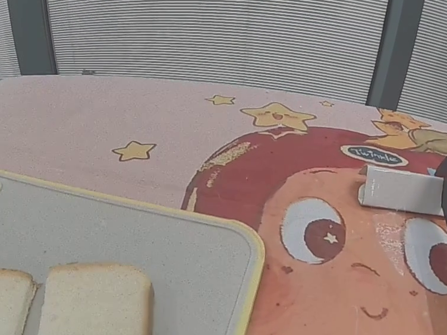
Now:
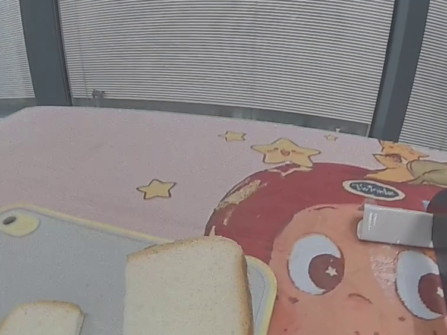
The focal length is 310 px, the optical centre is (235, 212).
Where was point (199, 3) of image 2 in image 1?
out of view
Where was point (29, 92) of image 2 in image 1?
[15, 72]
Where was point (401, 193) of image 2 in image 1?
[404, 160]
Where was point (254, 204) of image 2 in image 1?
[243, 165]
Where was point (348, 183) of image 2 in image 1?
[346, 147]
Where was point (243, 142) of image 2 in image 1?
[232, 105]
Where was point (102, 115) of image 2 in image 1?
[83, 85]
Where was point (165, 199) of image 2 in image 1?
[143, 161]
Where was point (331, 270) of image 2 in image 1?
[331, 237]
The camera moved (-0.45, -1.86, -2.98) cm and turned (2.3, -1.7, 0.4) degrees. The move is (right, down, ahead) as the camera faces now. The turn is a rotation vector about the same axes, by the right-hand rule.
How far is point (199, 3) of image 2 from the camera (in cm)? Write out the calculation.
In image 1: out of view, so can't triangulate
Estimated depth ≈ 101.8 cm
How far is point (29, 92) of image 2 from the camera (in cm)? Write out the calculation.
In image 1: (15, 72)
Lens distortion: too large to triangulate
Estimated depth ≈ 139.8 cm
